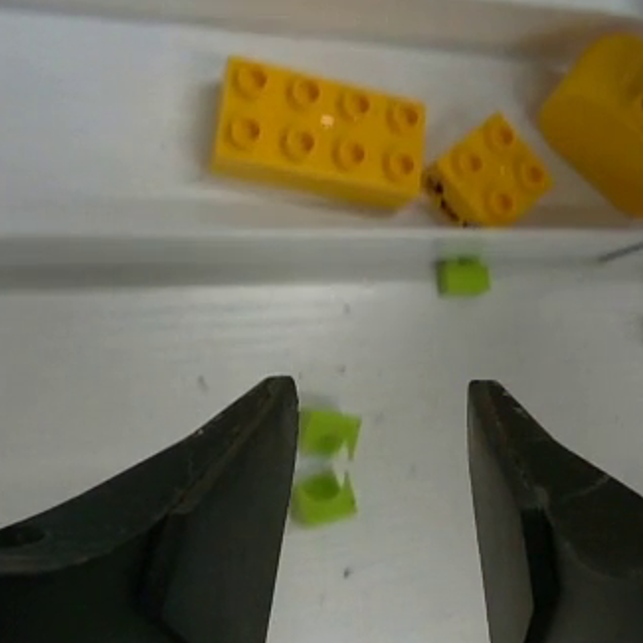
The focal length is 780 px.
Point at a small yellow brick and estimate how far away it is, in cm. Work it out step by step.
Location: (291, 131)
Edges: (220, 113), (422, 159)
Apparent span = sqrt((422 - 220)^2 + (159 - 113)^2) = 207 px
Actual span ≈ 6.2 cm
Depth = focal length * actual span / apparent span = 780 * 6.2 / 207 = 23.4 cm
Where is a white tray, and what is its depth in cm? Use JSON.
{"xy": [76, 2], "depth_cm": 22.6}
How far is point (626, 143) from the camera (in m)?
0.262
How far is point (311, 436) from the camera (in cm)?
22.6
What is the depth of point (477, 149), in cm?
25.3
